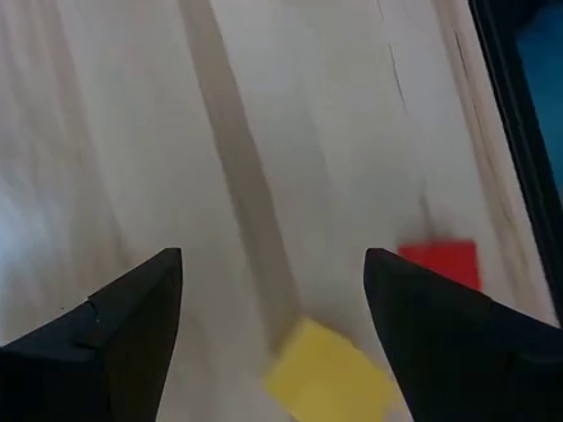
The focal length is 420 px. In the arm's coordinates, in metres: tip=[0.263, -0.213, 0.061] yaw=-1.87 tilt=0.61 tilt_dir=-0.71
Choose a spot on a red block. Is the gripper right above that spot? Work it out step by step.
Red block: pixel (443, 262)
Where the gripper would land: (224, 272)
Error right in the picture ≈ 0.092 m
Error up in the picture ≈ 0.003 m
Picture right, in the arm's axes = (cos(yaw), sin(yaw)) = (cos(-1.87), sin(-1.87)) = (-0.295, -0.956)
Picture up, in the arm's axes = (-sin(yaw), cos(yaw)) = (0.956, -0.295)
Move = error right × picture right + error up × picture up = 0.092 × (-0.295, -0.956) + 0.003 × (0.956, -0.295) = (-0.024, -0.089) m
Goal = tip + move = (0.263, -0.213) + (-0.024, -0.089) = (0.239, -0.302) m
Length of the move = √((-0.024)² + (-0.089)²) = 0.092 m
Lined up (within 0.02 m)? 0.092 ≥ 0.02, so no
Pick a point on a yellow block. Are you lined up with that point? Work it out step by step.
Yellow block: pixel (326, 374)
Where the gripper would land: (224, 272)
Error right in the picture ≈ 0.027 m
Error up in the picture ≈ -0.033 m
Picture right, in the arm's axes = (cos(yaw), sin(yaw)) = (cos(-1.87), sin(-1.87)) = (-0.295, -0.956)
Picture up, in the arm's axes = (-sin(yaw), cos(yaw)) = (0.956, -0.295)
Move = error right × picture right + error up × picture up = 0.027 × (-0.295, -0.956) + (-0.033) × (0.956, -0.295) = (-0.040, -0.016) m
Goal = tip + move = (0.263, -0.213) + (-0.040, -0.016) = (0.223, -0.229) m
Length of the move = √((-0.040)² + (-0.016)²) = 0.043 m
Lined up (within 0.02 m)? 0.043 ≥ 0.02, so no
